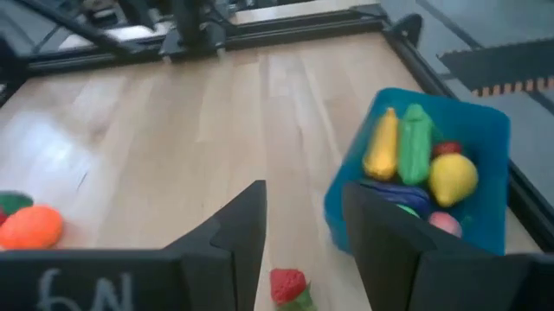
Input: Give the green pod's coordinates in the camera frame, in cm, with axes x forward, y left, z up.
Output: [29.6, -14.8, 3.4]
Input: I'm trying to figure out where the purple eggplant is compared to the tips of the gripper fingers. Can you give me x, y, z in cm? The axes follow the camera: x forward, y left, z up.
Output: [15.4, -11.4, -2.0]
